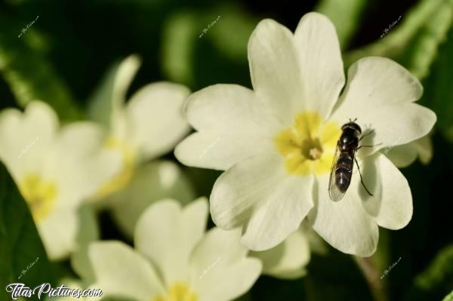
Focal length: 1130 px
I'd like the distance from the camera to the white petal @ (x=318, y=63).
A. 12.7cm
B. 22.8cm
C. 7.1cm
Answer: A. 12.7cm
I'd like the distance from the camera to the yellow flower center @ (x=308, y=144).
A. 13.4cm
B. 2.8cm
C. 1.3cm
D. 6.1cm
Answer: A. 13.4cm
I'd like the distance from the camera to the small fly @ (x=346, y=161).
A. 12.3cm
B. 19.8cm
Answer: A. 12.3cm
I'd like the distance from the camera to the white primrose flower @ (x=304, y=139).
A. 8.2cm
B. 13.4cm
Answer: B. 13.4cm
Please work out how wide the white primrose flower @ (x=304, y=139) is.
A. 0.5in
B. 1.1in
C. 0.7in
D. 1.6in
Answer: B. 1.1in
